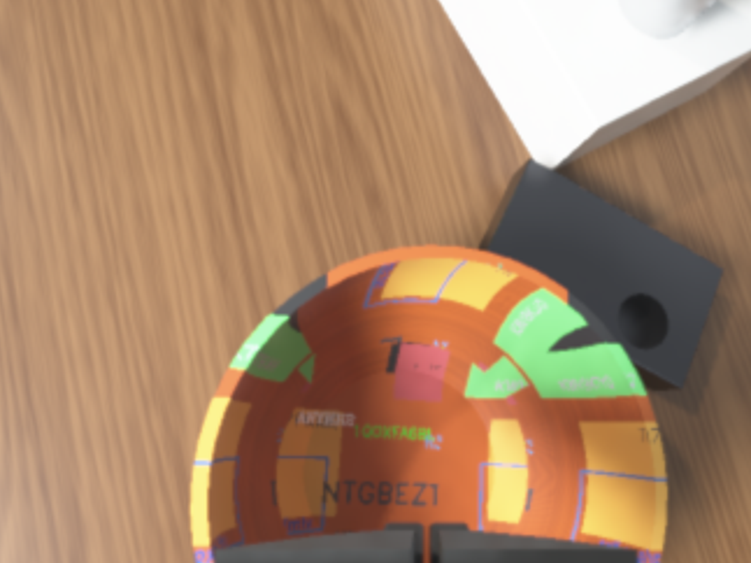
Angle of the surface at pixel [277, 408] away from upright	35°
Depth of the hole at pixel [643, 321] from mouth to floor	13 millimeters
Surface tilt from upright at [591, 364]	6°
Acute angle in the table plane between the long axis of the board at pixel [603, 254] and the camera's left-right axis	27°
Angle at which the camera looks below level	75°
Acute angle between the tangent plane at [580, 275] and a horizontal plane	0°
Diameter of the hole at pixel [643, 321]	21 millimeters
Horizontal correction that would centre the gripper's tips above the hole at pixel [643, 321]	121 millimeters
